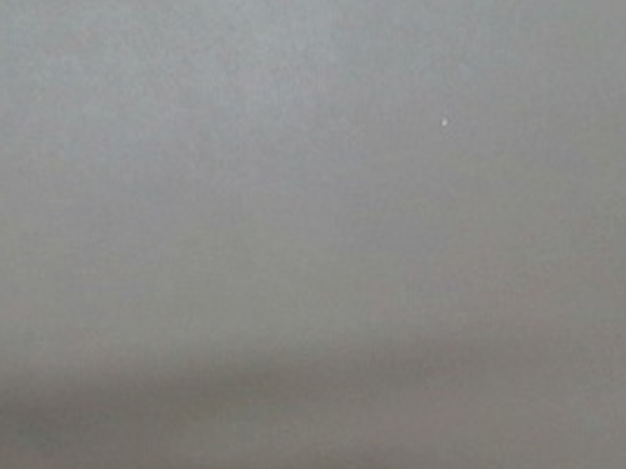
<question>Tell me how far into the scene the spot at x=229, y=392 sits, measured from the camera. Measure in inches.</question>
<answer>22</answer>
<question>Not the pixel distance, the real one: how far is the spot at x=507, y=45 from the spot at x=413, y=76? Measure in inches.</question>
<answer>2</answer>
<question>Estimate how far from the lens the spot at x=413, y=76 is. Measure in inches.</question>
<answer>21</answer>
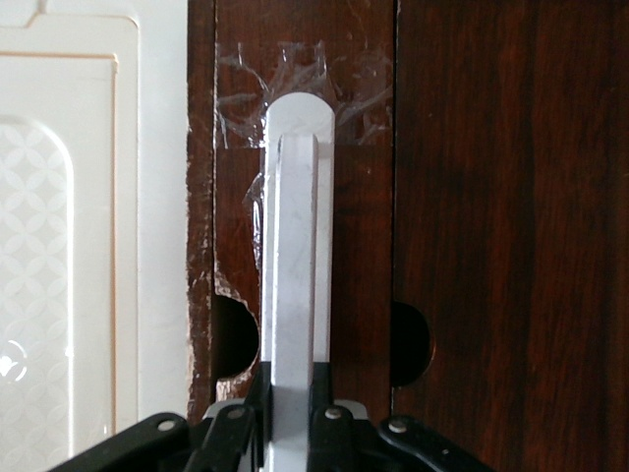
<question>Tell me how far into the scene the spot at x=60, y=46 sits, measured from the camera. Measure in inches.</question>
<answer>7</answer>
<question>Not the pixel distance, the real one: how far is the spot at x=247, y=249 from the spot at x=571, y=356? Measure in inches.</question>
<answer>6</answer>
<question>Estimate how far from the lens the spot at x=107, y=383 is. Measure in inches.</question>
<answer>8</answer>
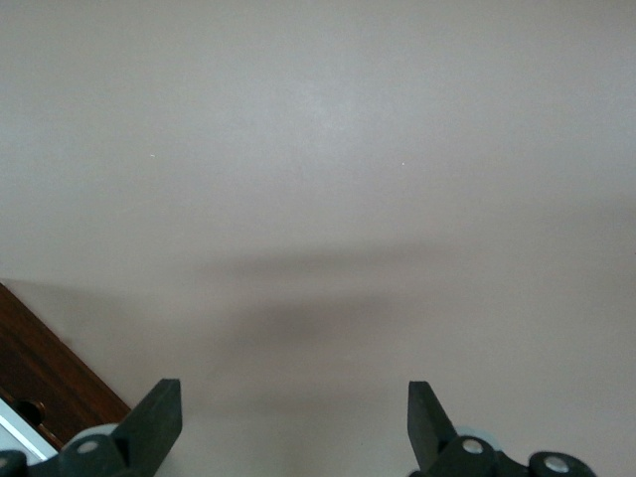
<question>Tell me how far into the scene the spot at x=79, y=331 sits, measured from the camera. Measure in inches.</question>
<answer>22</answer>
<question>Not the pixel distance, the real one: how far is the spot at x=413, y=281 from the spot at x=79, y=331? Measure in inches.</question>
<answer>20</answer>
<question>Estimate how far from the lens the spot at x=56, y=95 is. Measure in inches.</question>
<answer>20</answer>
